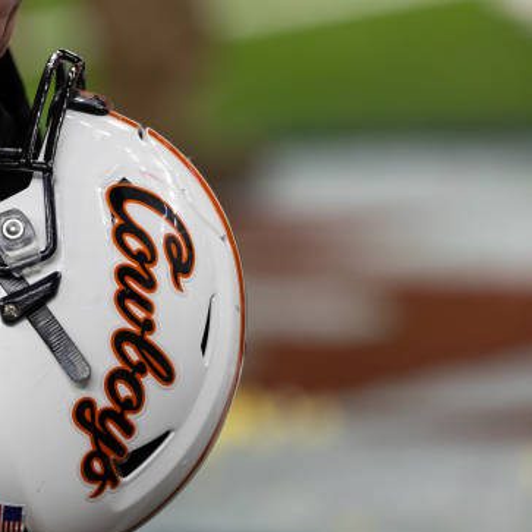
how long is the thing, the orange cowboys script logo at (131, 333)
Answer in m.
0.18m, roughly.

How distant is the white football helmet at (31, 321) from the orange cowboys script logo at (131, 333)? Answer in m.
Roughly 0.06m.

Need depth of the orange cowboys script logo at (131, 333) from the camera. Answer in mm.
Roughly 1232mm.

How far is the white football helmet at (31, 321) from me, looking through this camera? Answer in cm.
122cm.

